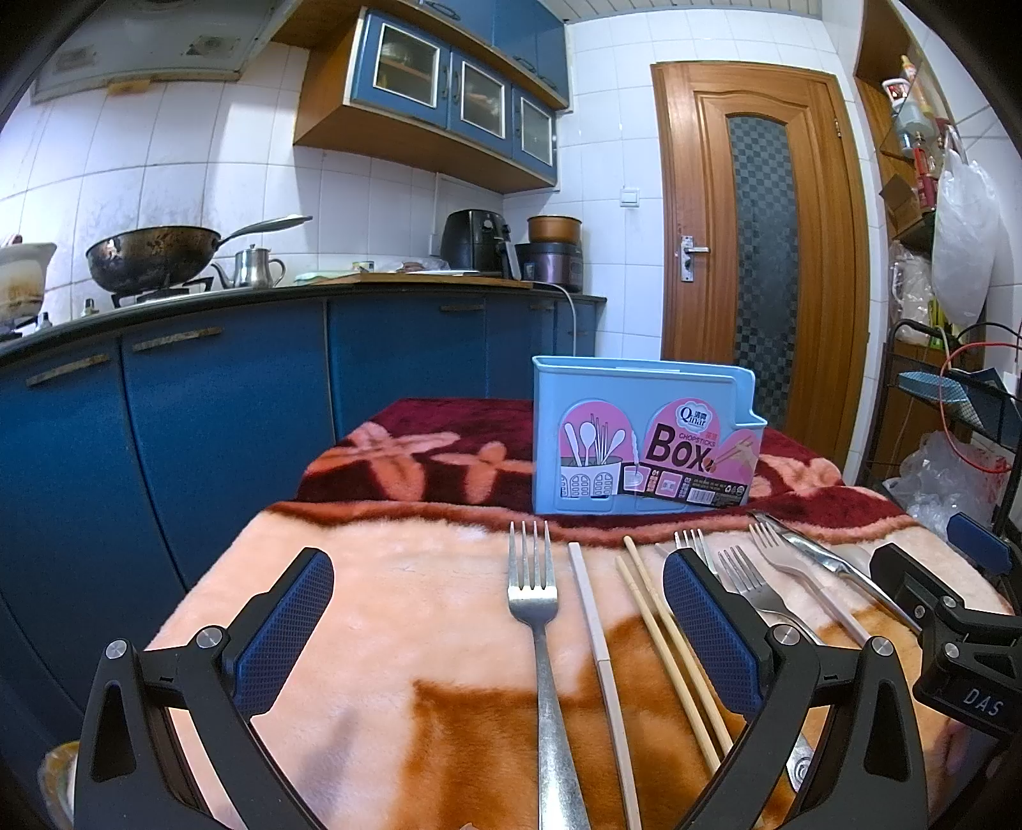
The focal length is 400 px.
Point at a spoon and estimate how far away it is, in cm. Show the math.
Pixel: (587, 430)
Endpoints: (587, 421), (587, 465)
Size in pixels = 465 − 421 = 44 px
Physical size ≈ 3.0 cm
Depth = focal length × physical size / size in pixels = 400 × 3.0 / 44 = 27.3 cm
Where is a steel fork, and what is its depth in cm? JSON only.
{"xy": [530, 592], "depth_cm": 19.5}
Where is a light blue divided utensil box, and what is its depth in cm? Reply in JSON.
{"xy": [626, 436], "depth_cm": 25.9}
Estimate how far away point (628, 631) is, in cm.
16.7
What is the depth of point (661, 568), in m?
0.21
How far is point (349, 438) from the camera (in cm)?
40.6
